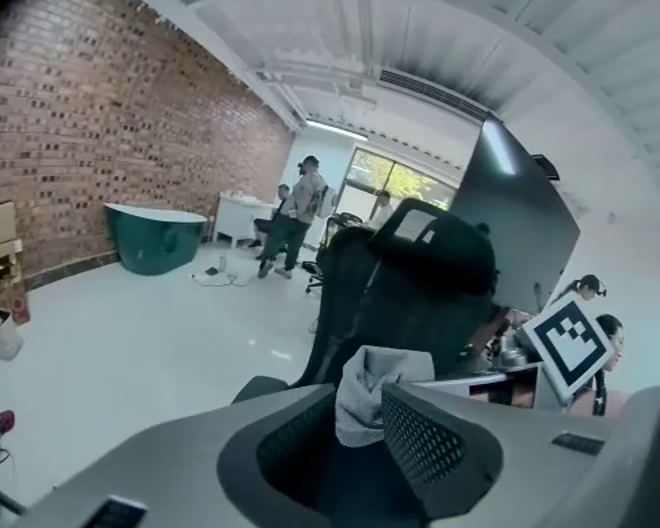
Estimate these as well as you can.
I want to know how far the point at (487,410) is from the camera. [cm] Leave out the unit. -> 5
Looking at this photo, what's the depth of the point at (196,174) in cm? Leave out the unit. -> 247
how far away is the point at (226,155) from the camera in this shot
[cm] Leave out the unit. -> 282
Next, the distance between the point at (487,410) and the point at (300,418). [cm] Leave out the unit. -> 8
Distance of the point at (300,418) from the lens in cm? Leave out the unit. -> 7
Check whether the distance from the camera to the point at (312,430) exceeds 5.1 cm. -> Yes
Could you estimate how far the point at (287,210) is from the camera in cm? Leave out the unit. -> 266
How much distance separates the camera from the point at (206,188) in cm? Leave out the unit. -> 273
